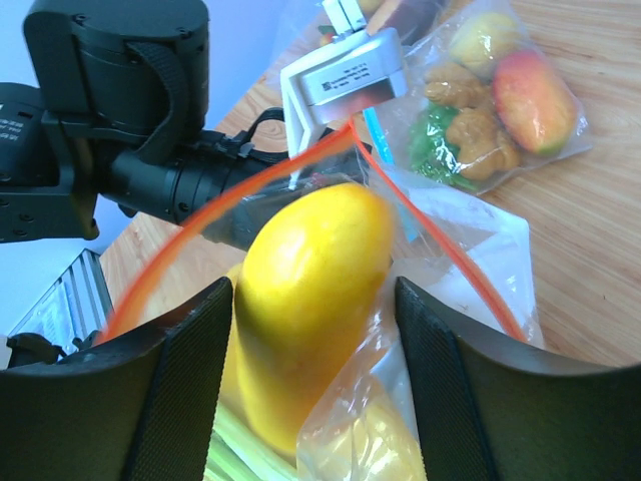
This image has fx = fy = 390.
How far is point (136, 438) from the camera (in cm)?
7.0
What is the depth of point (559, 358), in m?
0.08
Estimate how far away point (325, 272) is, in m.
0.13
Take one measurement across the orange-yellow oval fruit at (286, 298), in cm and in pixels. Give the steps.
Actual size ≈ 4.9 cm
Edge pixels: (240, 272), (359, 341)
Size in pixels = √((359 - 240)² + (341 - 272)²) = 138 px
